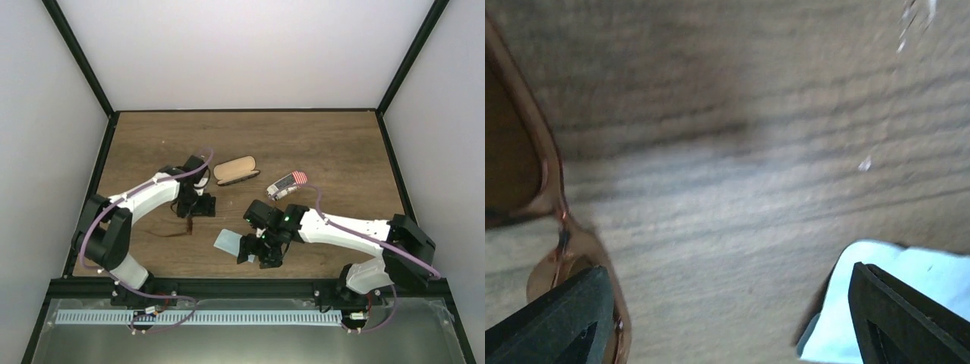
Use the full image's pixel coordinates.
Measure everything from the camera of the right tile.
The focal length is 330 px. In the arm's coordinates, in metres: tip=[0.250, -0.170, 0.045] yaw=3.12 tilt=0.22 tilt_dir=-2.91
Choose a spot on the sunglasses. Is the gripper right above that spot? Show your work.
Sunglasses: pixel (499, 140)
Going straight down, the gripper lands at: (709, 216)
Error right in the image ≈ -0.066 m
Error up in the image ≈ 0.037 m
Image right, in the arm's axes = (cos(yaw), sin(yaw)) = (cos(3.12), sin(3.12)) = (-1.000, 0.022)
Image up, in the arm's axes = (-sin(yaw), cos(yaw)) = (-0.022, -1.000)
Move = error right × image right + error up × image up = -0.066 × (-1.000, 0.022) + 0.037 × (-0.022, -1.000) = (0.065, -0.038) m
New position = tip + move = (0.250, -0.170) + (0.065, -0.038) = (0.315, -0.208) m
Length of the move = √(0.065² + (-0.038)²) = 0.075 m
Lined up (within 0.02 m)? 0.075 ≥ 0.02, so no
